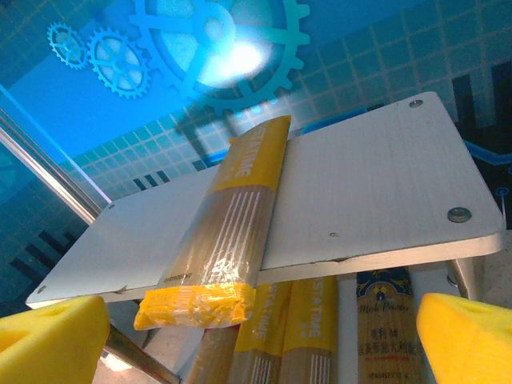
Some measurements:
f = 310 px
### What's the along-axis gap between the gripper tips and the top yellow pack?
89 mm

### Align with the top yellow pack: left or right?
left

